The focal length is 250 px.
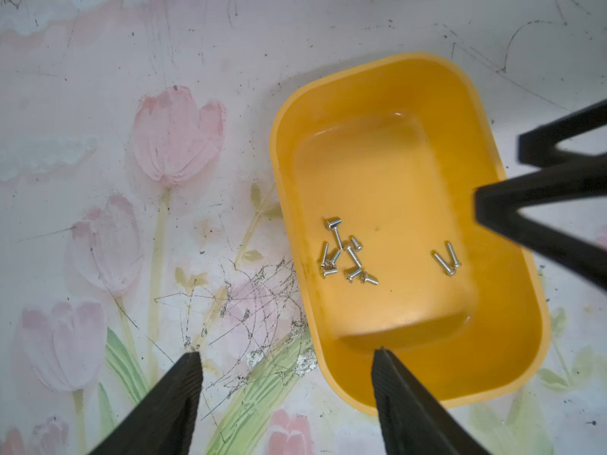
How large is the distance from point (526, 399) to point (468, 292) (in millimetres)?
100

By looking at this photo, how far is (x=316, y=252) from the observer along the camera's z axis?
25.6 cm

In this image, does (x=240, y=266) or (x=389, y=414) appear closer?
(x=389, y=414)

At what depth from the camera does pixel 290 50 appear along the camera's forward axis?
27.5cm

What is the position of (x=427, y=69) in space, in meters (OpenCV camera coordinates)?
(0.098, -0.118, 0.209)

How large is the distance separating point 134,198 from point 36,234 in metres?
0.126

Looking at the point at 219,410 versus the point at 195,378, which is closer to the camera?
the point at 195,378

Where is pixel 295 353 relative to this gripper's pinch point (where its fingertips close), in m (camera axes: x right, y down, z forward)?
(-0.002, 0.068, 0.159)

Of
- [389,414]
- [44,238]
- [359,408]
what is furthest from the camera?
[44,238]

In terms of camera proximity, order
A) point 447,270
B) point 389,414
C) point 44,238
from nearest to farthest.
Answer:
point 389,414 → point 447,270 → point 44,238

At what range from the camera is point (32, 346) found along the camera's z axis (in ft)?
0.875

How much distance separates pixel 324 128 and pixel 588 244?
21.1 cm

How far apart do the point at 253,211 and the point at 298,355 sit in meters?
0.142

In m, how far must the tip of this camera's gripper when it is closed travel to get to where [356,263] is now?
0.168

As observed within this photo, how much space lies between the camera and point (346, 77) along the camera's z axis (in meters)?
0.205

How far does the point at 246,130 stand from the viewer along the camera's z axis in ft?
0.892

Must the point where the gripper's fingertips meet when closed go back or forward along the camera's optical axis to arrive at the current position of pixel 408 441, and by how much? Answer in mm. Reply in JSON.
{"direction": "back", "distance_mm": 19}

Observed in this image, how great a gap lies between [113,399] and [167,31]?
386 millimetres

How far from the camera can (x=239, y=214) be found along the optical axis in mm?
266

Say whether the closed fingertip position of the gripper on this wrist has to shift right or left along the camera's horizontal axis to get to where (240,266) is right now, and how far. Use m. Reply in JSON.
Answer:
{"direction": "left", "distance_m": 0.060}

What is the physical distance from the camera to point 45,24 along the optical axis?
29.1 centimetres

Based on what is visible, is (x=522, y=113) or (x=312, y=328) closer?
(x=312, y=328)

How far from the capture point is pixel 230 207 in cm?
26.7

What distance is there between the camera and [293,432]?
0.250m

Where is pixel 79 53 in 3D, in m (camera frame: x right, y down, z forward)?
(-0.270, -0.196, 0.287)

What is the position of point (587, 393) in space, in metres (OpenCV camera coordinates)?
(0.249, 0.137, 0.244)

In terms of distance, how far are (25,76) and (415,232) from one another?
48.4 cm
